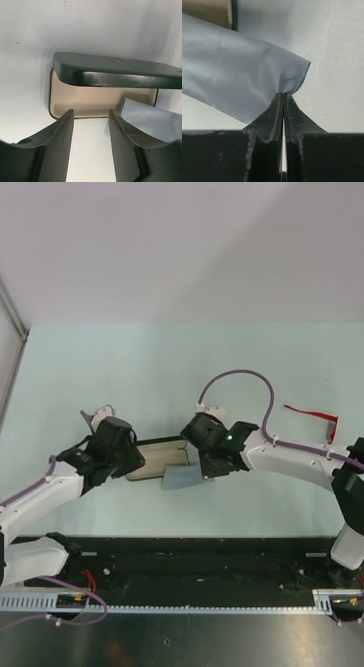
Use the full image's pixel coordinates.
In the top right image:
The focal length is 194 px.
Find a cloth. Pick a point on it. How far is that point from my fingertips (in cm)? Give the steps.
Where the fingertips would meet: at (283, 97), depth ≈ 14.9 cm
Cloth: at (219, 74), depth ≈ 15.0 cm
Ahead = object depth - fingertip depth = 15.0 - 14.9 = 0.1 cm
Right of the fingertips ≈ -5.0 cm
Down from the fingertips ≈ -1.8 cm
Straight-line distance = √(ahead² + right² + down²) = √(0.1² + (-5.0)² + (-1.8)²) = 5.3 cm
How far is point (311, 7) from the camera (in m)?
0.17
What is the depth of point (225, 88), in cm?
15.3
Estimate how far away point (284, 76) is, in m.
0.14
